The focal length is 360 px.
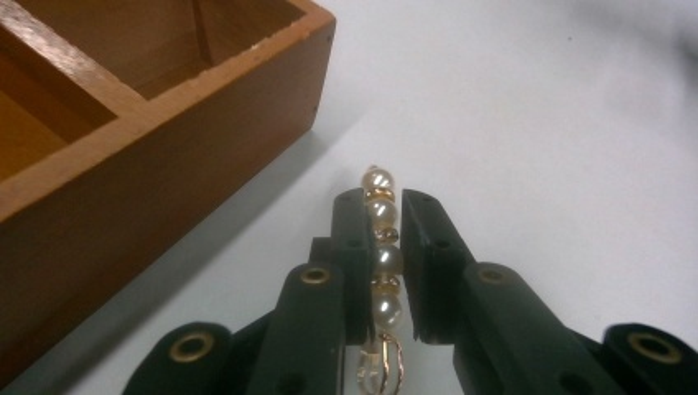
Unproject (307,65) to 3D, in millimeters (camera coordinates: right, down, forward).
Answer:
(-13, -42, 113)

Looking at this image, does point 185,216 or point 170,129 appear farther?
point 185,216

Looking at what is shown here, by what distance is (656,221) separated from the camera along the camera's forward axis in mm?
175

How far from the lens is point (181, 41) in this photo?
140mm

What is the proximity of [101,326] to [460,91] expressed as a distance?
18.3cm

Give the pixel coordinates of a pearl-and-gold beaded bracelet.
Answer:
(382, 247)

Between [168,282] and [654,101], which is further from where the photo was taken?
[654,101]

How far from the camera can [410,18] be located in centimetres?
21.6

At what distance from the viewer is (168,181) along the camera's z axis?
9.1 cm

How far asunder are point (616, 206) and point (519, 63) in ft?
0.337

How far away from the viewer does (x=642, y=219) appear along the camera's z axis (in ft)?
0.568

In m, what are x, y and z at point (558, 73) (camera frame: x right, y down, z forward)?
(0.133, -0.079, 0.226)

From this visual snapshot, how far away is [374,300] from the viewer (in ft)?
0.277

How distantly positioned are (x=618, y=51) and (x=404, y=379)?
287 mm

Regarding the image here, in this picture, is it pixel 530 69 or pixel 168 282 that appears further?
pixel 530 69

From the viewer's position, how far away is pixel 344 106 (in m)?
0.164

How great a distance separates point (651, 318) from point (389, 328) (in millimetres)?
130

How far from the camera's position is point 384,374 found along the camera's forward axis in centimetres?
7.6
